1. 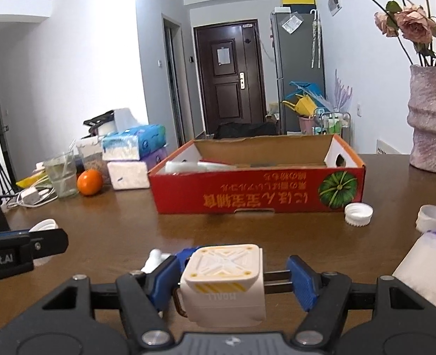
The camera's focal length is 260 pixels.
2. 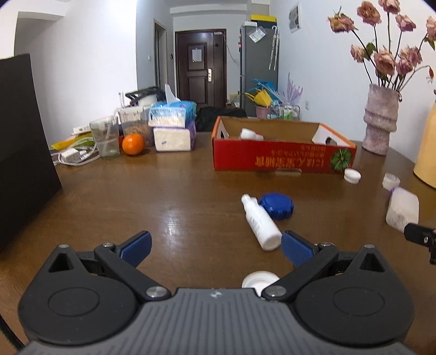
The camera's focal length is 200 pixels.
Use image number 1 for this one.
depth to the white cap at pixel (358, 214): 12.4 inches
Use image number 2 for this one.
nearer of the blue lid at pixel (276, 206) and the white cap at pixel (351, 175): the blue lid
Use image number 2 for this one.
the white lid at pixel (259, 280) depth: 7.3 inches
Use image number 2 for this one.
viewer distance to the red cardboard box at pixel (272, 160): 16.1 inches
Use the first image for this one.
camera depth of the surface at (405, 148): 40.0 inches
